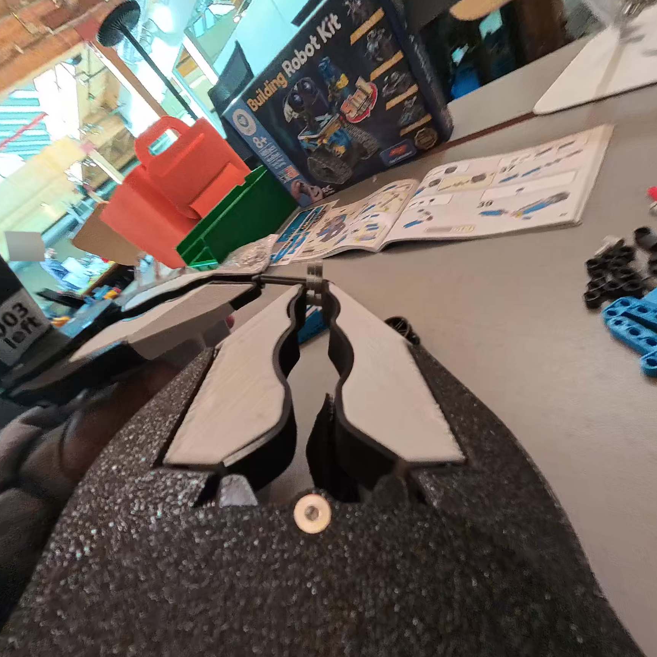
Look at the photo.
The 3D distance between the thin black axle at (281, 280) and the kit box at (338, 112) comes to 0.433 m.
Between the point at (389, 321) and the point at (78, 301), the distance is 3.148 m.
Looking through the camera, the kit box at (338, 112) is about 0.456 m away.
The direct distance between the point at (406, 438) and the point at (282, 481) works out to 0.193 m.
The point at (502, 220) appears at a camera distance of 0.269 m.
